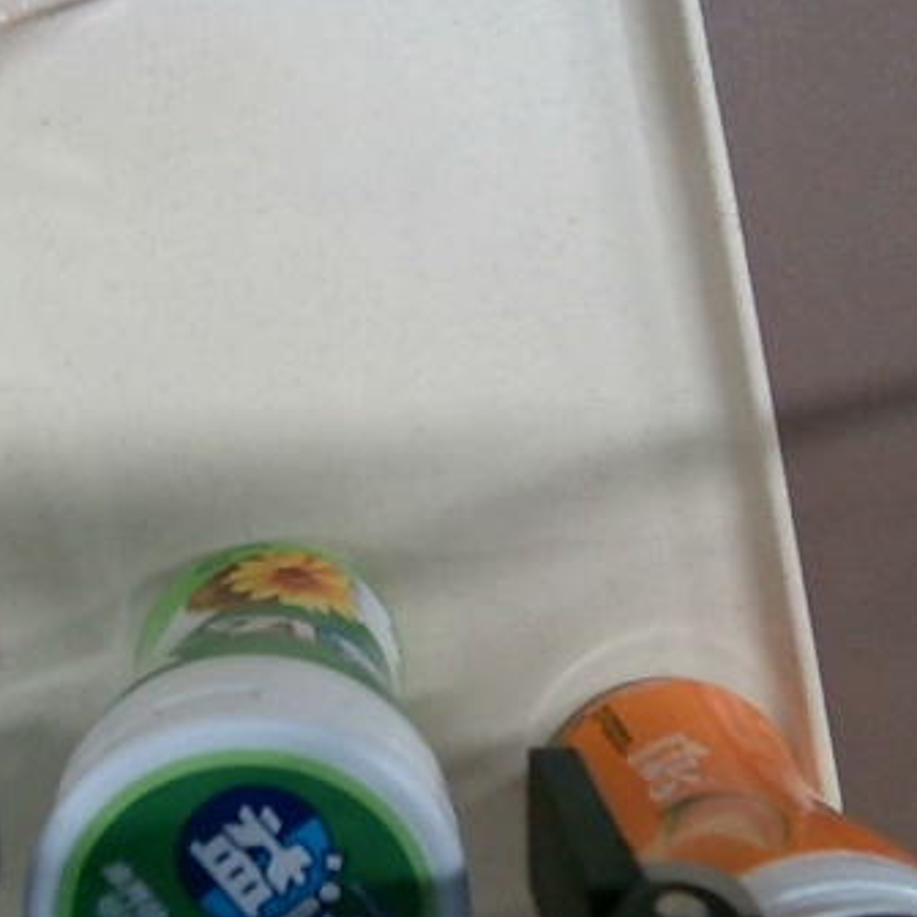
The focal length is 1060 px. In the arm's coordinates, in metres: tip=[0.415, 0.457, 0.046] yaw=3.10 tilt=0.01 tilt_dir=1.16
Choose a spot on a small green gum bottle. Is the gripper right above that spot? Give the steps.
Small green gum bottle: pixel (246, 850)
Spot straight below the gripper: (268, 772)
Error right in the image ≈ 0.000 m
Error up in the image ≈ 0.007 m (as if seen from straight overhead; perspective puts the point's pixel below the landing spot)
Image right, in the arm's axes = (cos(yaw), sin(yaw)) = (cos(3.10), sin(3.10)) = (-0.999, 0.042)
Image up, in the arm's axes = (-sin(yaw), cos(yaw)) = (-0.042, -0.999)
Move = error right × image right + error up × image up = 0.000 × (-0.999, 0.042) + 0.007 × (-0.042, -0.999) = (0.000, -0.007) m
Target = tip + move = (0.415, 0.457) + (0.000, -0.007) = (0.415, 0.450) m
Distance to move = √(0.000² + (-0.007)²) = 0.007 m
Lined up (within 0.02 m)? 0.007 < 0.02, so yes
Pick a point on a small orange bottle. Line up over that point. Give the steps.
Small orange bottle: pixel (732, 803)
Spot straight below the gripper: (268, 772)
Error right in the image ≈ 0.072 m
Error up in the image ≈ -0.011 m
Image right, in the arm's axes = (cos(yaw), sin(yaw)) = (cos(3.10), sin(3.10)) = (-0.999, 0.042)
Image up, in the arm's axes = (-sin(yaw), cos(yaw)) = (-0.042, -0.999)
Move = error right × image right + error up × image up = 0.072 × (-0.999, 0.042) + (-0.011) × (-0.042, -0.999) = (-0.071, 0.014) m
Target = tip + move = (0.415, 0.457) + (-0.071, 0.014) = (0.344, 0.471) m
Distance to move = √((-0.071)² + 0.014²) = 0.072 m
Lined up before moving (within 0.02 m)? 0.072 ≥ 0.02, so no
